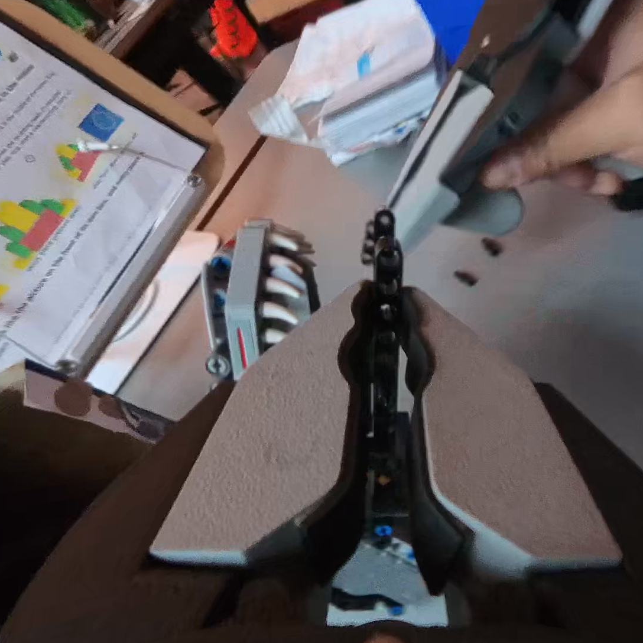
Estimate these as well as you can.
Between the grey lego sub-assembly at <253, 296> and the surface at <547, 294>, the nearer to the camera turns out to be the grey lego sub-assembly at <253, 296>.
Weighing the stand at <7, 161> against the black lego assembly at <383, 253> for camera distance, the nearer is the black lego assembly.
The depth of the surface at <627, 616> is 5.2 cm.
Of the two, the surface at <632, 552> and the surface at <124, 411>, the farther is the surface at <124, 411>.
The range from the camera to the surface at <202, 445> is 8.4 cm.
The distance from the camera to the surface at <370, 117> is 43.7 cm.
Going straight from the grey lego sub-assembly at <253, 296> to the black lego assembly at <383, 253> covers 4.1 cm.
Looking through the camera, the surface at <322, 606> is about 10.3 cm away.
